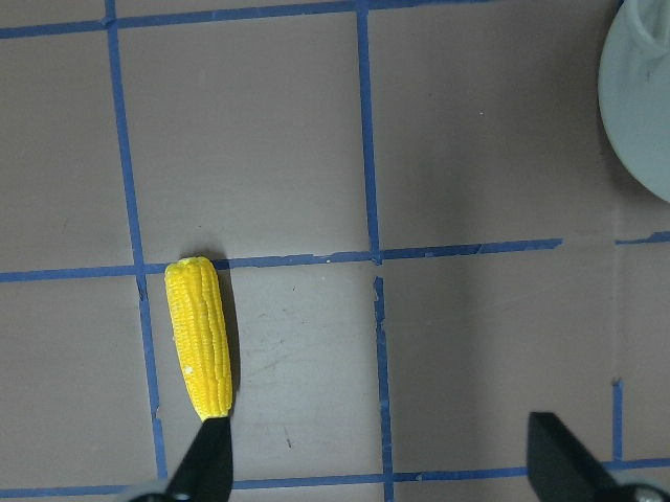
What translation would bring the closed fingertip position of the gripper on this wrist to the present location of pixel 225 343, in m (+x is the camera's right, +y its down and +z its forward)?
(-0.125, 0.034, 0.327)

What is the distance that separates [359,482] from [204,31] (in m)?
0.491

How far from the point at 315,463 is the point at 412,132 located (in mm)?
363

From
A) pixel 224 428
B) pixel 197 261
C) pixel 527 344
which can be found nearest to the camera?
pixel 224 428

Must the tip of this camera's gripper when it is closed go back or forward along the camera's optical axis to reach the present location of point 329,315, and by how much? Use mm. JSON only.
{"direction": "forward", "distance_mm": 342}

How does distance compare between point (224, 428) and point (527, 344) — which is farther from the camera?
point (527, 344)

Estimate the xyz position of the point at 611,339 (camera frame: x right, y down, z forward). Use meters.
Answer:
(0.281, 0.089, 0.498)

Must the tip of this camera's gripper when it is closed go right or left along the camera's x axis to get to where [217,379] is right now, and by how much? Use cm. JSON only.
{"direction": "left", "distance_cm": 13.1}

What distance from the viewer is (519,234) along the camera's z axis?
48.6 cm

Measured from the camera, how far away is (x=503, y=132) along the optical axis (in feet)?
1.556

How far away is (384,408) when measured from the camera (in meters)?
0.514

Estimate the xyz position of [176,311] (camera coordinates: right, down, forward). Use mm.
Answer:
(-153, 55, 461)

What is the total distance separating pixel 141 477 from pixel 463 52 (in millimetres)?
556

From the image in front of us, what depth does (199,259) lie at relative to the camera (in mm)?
475

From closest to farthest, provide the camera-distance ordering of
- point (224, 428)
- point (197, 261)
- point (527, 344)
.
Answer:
point (224, 428) < point (197, 261) < point (527, 344)

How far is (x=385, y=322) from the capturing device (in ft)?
1.647

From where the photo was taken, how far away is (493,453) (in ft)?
1.696

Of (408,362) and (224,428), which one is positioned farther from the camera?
(408,362)

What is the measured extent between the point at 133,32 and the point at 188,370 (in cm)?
33.3

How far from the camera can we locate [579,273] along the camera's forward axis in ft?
1.607

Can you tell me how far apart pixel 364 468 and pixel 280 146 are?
0.351m

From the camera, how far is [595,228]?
484mm

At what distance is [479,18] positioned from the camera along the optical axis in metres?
0.461

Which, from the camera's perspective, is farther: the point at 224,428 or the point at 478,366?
the point at 478,366

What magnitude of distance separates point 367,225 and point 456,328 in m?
0.141

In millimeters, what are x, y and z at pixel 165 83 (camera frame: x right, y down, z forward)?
(-169, -167, 476)

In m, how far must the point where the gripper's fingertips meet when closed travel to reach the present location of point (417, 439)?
0.391
